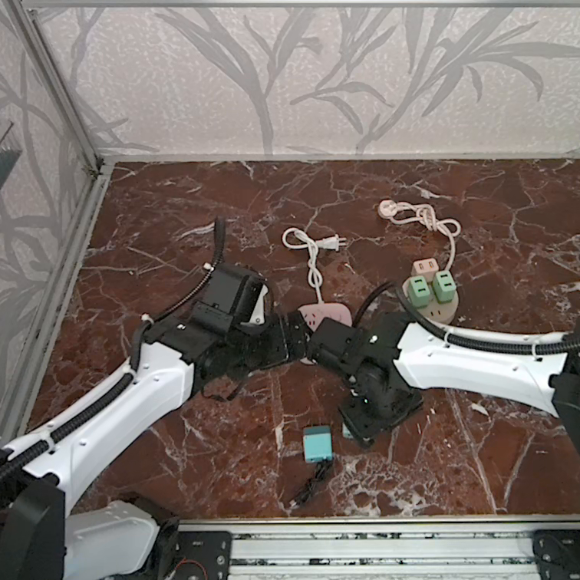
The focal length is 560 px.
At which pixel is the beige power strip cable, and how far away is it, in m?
(397, 211), 1.126 m
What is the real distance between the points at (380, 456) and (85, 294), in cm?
59.4
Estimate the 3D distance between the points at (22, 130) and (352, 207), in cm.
63.4
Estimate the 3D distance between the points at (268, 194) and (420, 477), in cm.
61.1
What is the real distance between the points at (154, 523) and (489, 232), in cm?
76.5
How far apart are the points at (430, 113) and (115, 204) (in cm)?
68.6
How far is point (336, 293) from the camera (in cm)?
102.9
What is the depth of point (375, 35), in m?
1.06
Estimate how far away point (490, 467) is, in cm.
83.5
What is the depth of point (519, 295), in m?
1.03
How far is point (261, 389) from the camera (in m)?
0.91
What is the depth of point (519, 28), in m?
1.05
